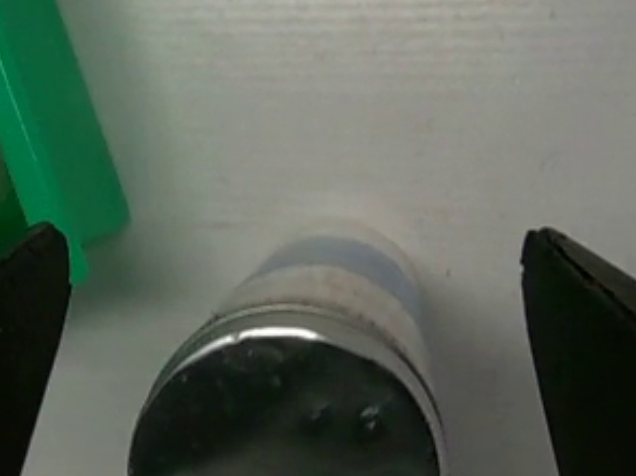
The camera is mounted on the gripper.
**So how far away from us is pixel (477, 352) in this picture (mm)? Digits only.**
299

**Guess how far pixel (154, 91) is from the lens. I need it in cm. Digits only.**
29.7

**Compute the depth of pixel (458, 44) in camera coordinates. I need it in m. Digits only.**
0.285

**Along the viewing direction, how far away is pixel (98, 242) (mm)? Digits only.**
307

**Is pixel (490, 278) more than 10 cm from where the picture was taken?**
Yep

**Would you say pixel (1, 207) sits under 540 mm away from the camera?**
Yep

